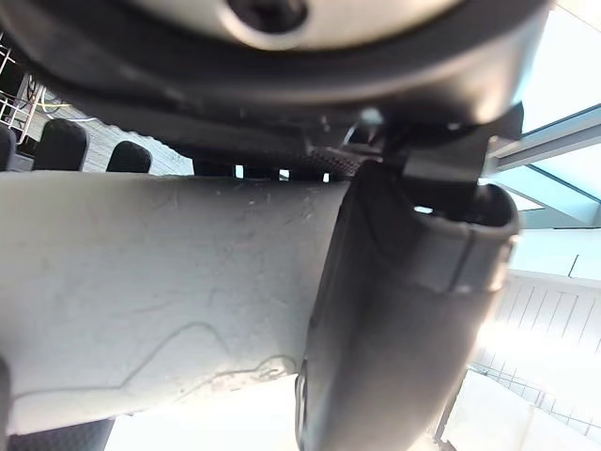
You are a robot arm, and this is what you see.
What is the distance between the camera and the spot at (436, 88) (cm)? Answer: 4.5
Does the spot at (125, 220) fall at a range of less than 3 cm from the camera? Answer yes or no. Answer: No.
closer to camera: the spot at (414, 378) or the spot at (211, 216)? Answer: spot at (414, 378)
Work out how far the spot at (81, 352) is from the spot at (458, 378). Measure in cm. Answer: 9.2
How far is the spot at (458, 378) from me, looking through this camera (cm)? Answer: 6.3
